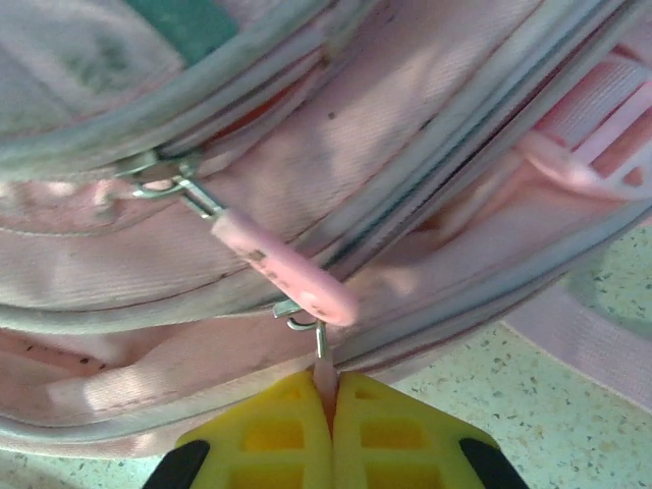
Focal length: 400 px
Operator: What's the depth of pixel (384,74) in this frame? Tell me briefly.
Robot: I'd estimate 0.073 metres.
Operator: What is the distance between pixel (384,74) and pixel (350,164), measured point to point? Tell me briefly.
Robot: That's roughly 0.017 metres.
Operator: How far away does pixel (421,251) sit from the point where this was shot? Tell me briefly.
Robot: Estimated at 0.094 metres.
Operator: Camera-to-pixel (326,264) range? Tell me briefly.
Robot: Looks like 0.086 metres.
Operator: Please report the distance between the lens and pixel (515,164). Tell me briefly.
Robot: I'd estimate 0.087 metres.
Operator: which one closer to camera, pixel (219,437) or pixel (408,383)? Tell me briefly.
Robot: Pixel (219,437), it seems.
Operator: What's the range from the camera to pixel (350,164)? Tell me briefly.
Robot: 0.077 metres.
Operator: Report the point-to-point distance between pixel (219,437) and pixel (408,383). Tell me briefly.
Robot: Around 0.116 metres.
